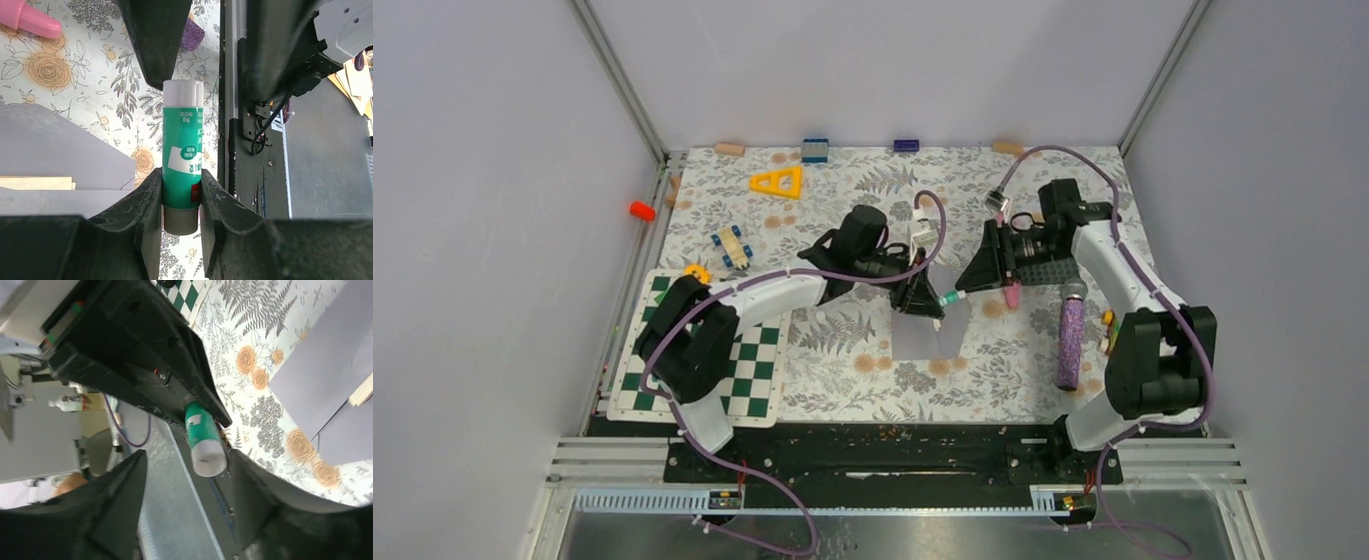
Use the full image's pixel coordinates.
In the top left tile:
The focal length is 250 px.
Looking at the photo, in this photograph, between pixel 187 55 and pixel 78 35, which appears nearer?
pixel 78 35

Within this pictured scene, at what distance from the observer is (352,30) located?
292 millimetres

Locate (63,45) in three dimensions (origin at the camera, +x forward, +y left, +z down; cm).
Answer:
(28.5, 14.1, -10.7)

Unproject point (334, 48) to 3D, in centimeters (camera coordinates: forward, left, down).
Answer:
(30.9, -18.3, -11.3)

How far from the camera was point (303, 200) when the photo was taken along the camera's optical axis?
0.449m

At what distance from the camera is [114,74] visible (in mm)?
311

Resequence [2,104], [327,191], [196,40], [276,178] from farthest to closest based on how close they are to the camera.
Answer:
[327,191] → [276,178] → [196,40] → [2,104]

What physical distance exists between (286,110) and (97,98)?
1.190ft

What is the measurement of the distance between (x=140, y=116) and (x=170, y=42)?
7.77 inches

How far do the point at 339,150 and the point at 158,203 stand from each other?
0.587 meters

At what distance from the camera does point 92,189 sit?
25.8 cm

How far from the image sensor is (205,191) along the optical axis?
10.7 centimetres

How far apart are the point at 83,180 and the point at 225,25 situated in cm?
37.6

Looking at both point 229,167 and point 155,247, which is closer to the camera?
point 155,247

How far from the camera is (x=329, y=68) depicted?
1.075ft

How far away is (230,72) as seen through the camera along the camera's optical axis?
1.419ft

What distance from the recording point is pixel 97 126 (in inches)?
11.09

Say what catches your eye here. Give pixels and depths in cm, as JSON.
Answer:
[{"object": "grey envelope", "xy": [24, 140], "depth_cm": 23.7}, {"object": "green glue stick", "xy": [183, 151], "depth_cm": 11.4}, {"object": "tan letter", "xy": [13, 182], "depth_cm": 22.1}]
